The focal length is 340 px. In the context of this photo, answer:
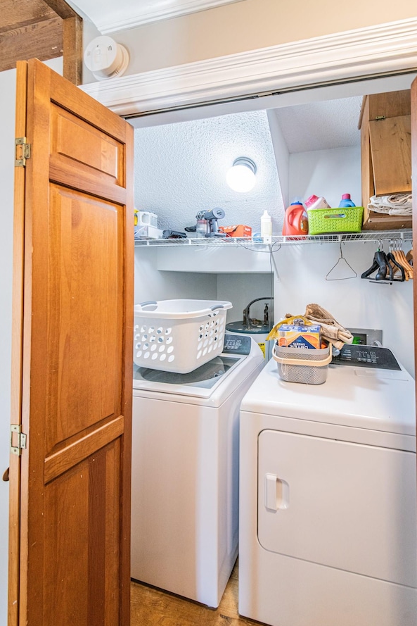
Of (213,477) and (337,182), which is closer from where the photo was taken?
(213,477)

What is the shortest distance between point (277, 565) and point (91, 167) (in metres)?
1.63

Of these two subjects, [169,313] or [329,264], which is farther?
[329,264]

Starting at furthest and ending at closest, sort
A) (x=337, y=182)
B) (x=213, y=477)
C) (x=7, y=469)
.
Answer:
(x=337, y=182) → (x=213, y=477) → (x=7, y=469)

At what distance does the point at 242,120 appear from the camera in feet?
5.92

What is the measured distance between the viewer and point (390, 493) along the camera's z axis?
3.87ft

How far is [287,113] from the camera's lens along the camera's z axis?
190cm

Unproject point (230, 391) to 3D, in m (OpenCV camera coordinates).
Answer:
(0.10, 0.37, 1.58)

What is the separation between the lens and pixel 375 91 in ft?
3.48

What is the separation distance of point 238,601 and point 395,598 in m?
0.65

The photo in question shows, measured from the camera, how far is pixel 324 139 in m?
2.16

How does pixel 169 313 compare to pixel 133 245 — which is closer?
pixel 133 245

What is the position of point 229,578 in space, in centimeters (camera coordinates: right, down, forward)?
(11, 133, 164)

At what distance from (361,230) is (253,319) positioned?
140 centimetres

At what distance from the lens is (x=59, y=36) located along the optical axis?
1.33m

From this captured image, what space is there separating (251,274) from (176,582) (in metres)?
2.40

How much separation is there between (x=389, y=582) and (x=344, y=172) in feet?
7.32

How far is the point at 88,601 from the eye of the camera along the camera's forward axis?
1034 mm

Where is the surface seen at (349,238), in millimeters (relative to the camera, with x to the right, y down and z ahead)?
(862, -454, 2050)

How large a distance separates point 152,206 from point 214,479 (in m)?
1.95

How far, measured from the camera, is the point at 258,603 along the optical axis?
1.38 meters

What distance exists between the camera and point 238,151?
2.02 m

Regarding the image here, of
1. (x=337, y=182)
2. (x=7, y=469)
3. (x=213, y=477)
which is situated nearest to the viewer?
(x=7, y=469)
